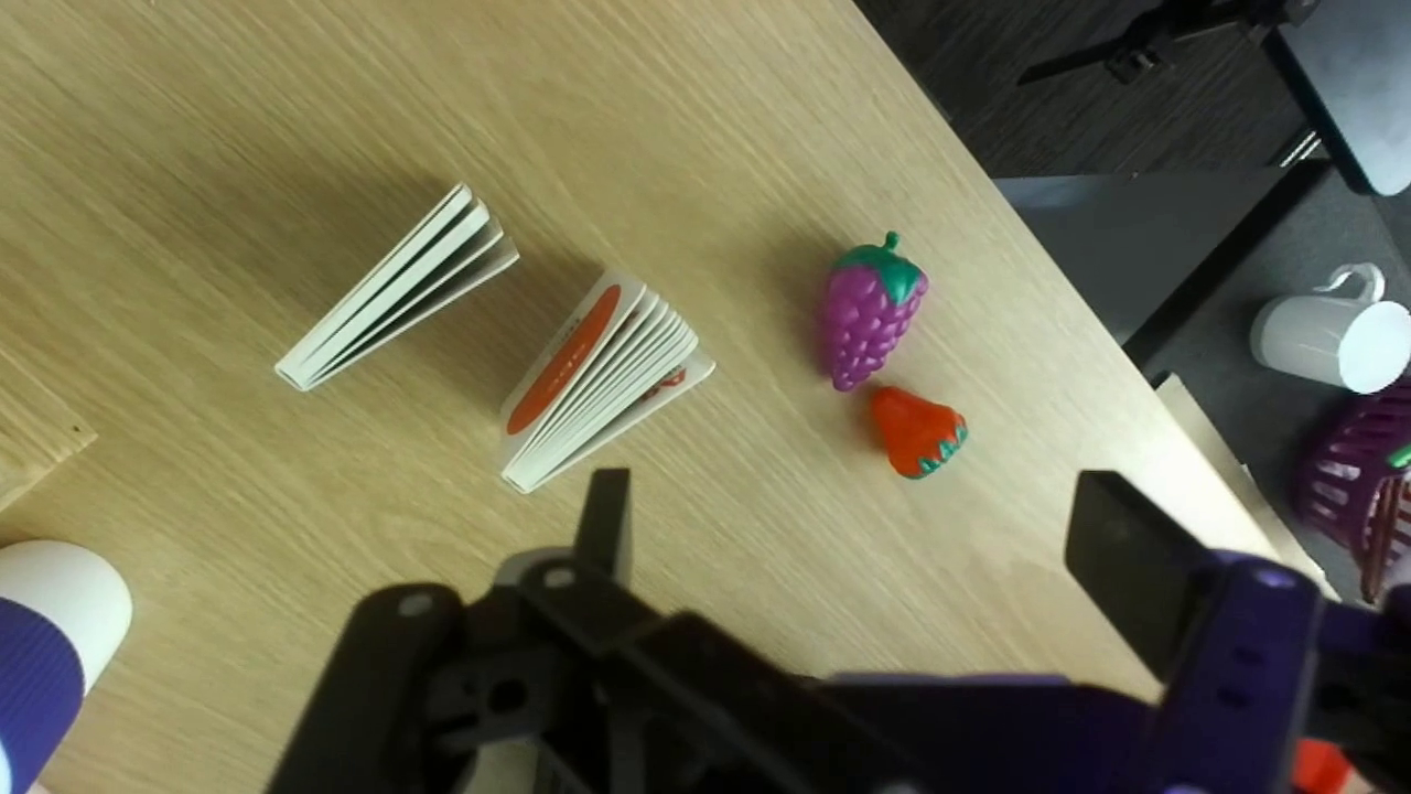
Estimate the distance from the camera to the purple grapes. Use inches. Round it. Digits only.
15

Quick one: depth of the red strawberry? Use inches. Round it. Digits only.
17

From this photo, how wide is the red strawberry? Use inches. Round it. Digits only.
2

